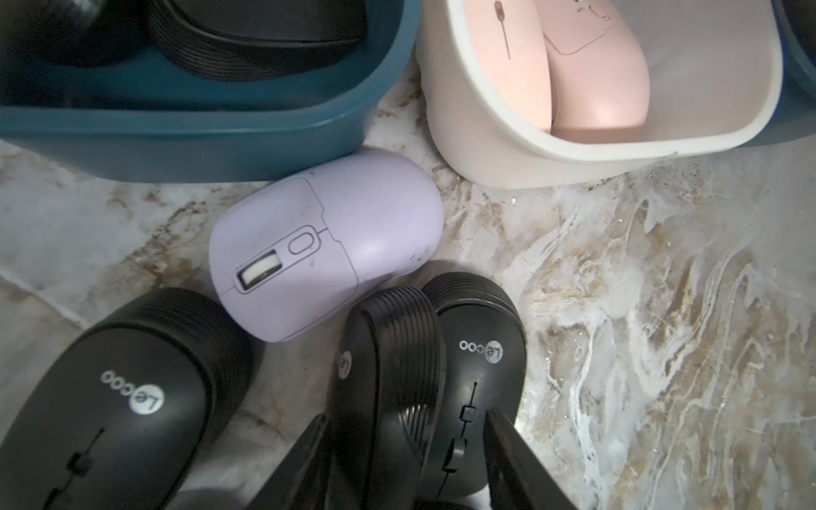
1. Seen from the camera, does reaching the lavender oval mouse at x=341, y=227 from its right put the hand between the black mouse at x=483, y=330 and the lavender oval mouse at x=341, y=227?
yes
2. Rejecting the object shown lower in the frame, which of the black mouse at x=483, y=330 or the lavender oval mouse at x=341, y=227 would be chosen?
the lavender oval mouse
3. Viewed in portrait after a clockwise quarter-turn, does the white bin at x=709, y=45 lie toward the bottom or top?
bottom
